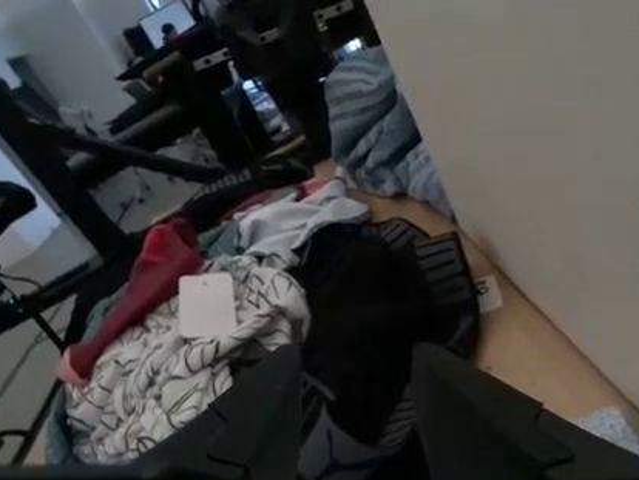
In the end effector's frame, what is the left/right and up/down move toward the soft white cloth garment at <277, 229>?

You'd move 4.0 cm to the left and 5.4 cm down.

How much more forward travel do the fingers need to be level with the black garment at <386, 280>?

19.2 cm or so.

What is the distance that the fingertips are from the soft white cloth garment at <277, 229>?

33.4 cm from the fingertips.

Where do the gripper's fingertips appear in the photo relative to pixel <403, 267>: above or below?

The gripper's fingertips appear below pixel <403, 267> in the photo.

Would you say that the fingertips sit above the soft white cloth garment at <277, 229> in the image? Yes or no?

No.

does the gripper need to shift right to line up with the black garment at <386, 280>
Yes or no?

Yes.

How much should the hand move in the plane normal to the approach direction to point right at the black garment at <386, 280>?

The alignment correction needed for the black garment at <386, 280> in the gripper frame is 3.6 cm to the right and 5.1 cm down.

